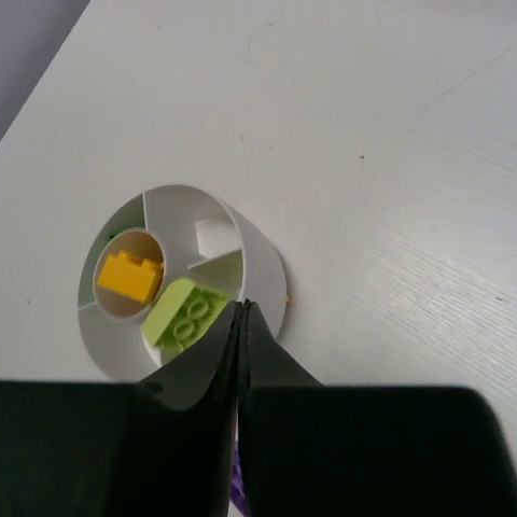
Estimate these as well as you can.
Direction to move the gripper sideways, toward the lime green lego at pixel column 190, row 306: left.
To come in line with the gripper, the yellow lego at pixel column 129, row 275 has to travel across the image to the right.
